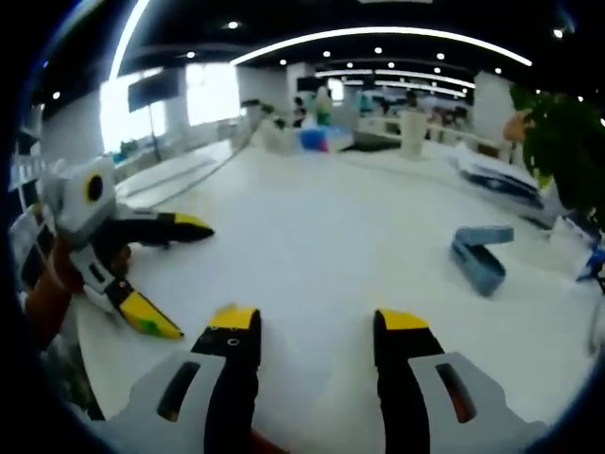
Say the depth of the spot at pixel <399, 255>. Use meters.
0.170 meters
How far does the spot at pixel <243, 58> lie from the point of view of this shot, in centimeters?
359.5 centimeters
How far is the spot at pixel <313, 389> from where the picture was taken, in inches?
3.2 inches
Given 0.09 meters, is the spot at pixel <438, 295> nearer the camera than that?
No
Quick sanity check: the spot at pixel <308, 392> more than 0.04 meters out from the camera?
Yes
